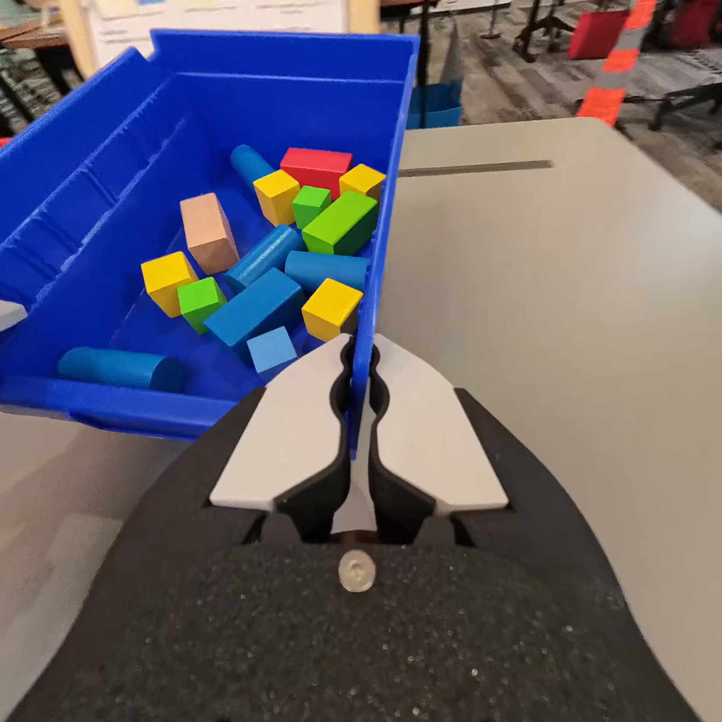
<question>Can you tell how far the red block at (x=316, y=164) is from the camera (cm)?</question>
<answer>26.9 centimeters</answer>
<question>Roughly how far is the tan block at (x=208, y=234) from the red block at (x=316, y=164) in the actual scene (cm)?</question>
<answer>11.7 centimeters</answer>
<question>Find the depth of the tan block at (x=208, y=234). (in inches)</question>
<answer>9.0 inches</answer>
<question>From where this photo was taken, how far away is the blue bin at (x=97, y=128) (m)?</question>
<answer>0.203 meters</answer>
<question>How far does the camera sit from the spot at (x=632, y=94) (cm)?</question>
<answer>234.0 centimeters</answer>
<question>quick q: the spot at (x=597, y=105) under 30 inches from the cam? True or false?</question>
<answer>False</answer>
